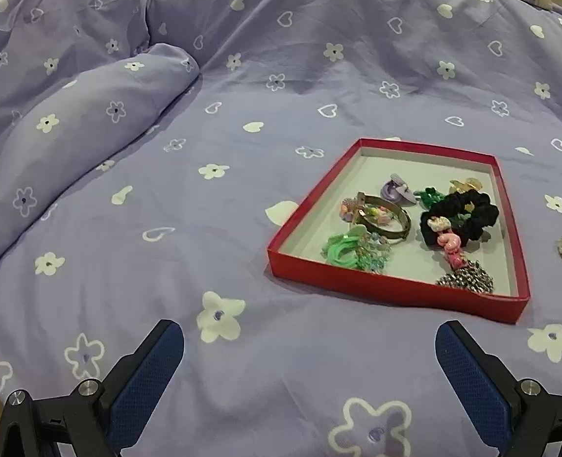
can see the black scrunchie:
Yes.
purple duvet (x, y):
[78, 111]
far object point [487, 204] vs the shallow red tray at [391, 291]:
Point [487, 204].
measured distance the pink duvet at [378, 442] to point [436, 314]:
No pink duvet visible.
